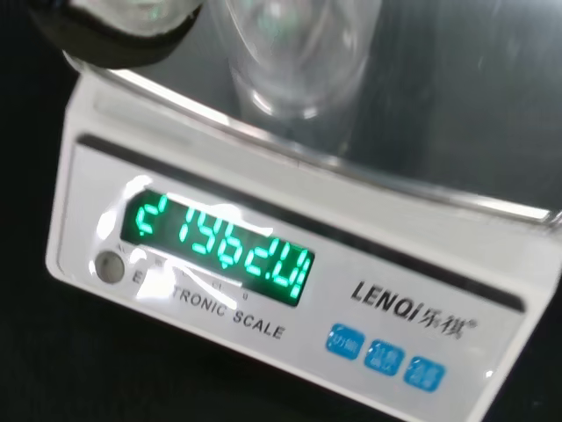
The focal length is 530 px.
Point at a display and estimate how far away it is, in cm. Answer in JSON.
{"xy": [272, 267], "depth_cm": 20.2}
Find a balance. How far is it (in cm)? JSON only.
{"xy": [383, 267], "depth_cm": 19.3}
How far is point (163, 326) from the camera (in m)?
0.241
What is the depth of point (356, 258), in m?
0.194
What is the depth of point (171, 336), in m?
0.240
